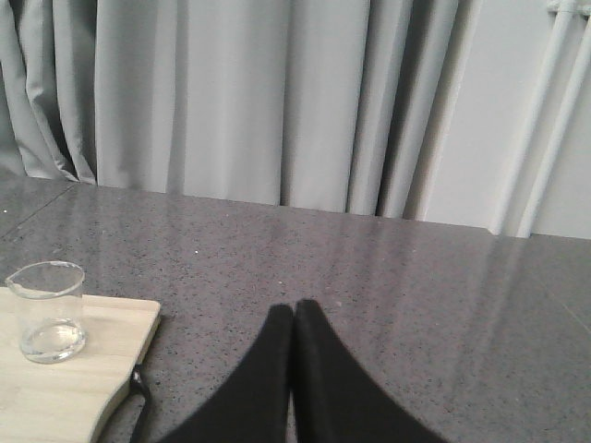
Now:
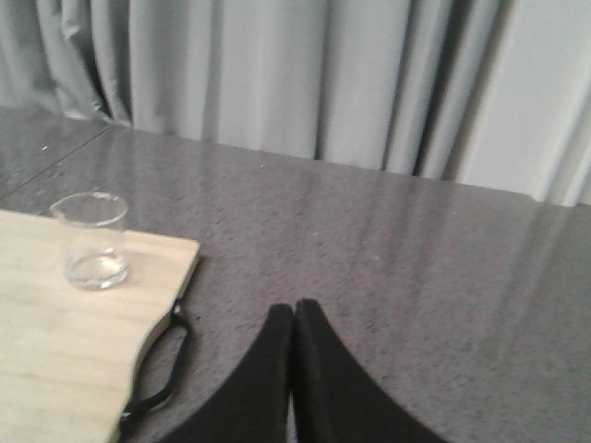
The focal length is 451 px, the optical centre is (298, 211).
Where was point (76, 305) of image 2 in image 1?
[32, 380]
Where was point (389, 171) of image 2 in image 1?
[351, 212]
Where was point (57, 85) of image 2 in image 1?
[20, 145]
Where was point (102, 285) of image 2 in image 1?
[58, 357]
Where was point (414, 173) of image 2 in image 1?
[375, 214]
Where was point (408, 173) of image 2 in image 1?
[370, 214]
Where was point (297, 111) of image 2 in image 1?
[259, 159]
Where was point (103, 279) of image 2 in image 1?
[60, 350]
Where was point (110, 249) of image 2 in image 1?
[67, 317]
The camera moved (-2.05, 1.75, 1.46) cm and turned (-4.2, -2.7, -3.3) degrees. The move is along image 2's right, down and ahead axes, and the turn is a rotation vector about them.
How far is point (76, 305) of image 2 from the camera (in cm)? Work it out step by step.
Match in image 1: (32, 380)
Lens distortion: small
Without the rotation = (32, 380) rotated by (4.2, 2.7, 3.3) degrees = (58, 325)
Parallax in y = 325 − 305 = 20 px
Pixels from centre = 325 − 211 = 114 px
Depth = (focal length × move down − pixels from centre × move ahead) / parallax = (451 × 1.75 − 114 × 1.46) / 20 = (789.25 − 166.44) / 20 = 622.81 / 20 = 31.1 cm
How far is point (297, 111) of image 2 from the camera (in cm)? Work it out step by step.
Match in image 1: (259, 159)
Lens distortion: small
Without the rotation = (259, 159) rotated by (4.2, 2.7, 3.3) degrees = (284, 124)
Parallax in x = 284 − 297 = -13 px
Pixels from centre = 284 − 298 = -14 px
Depth = (focal length × move right − pixels from centre × move ahead) / parallax = (451 × (-2.05) − (-14) × 1.46) / (-13) = (-924.55 − (-20.44)) / (-13) = -904.11 / (-13) = 69.5 cm
